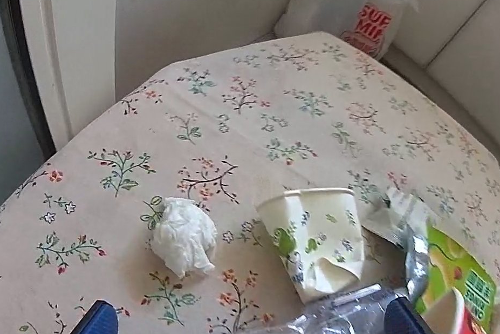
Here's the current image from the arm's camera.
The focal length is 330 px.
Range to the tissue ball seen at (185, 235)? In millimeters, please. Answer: The tissue ball seen at (185, 235) sits about 218 mm away.
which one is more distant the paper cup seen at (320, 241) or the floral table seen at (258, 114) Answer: Probably the floral table.
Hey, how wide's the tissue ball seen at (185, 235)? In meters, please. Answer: About 0.046 m.
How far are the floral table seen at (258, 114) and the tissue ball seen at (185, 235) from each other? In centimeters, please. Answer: approx 16.5 cm
